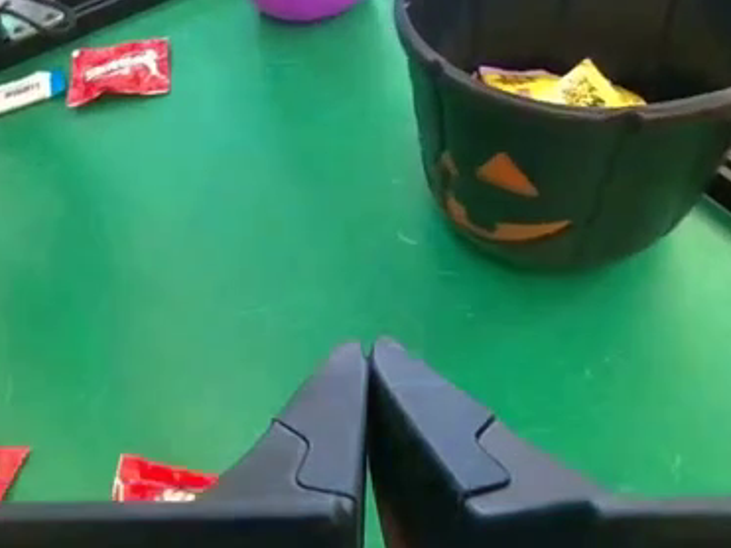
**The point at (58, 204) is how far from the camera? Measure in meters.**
About 0.435 meters

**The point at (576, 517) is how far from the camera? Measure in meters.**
About 0.041 meters

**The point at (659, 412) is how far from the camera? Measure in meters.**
About 0.324 meters

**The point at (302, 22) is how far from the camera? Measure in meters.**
About 0.541 meters

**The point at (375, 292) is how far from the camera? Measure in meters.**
About 0.376 meters

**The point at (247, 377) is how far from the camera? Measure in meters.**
About 0.348 meters

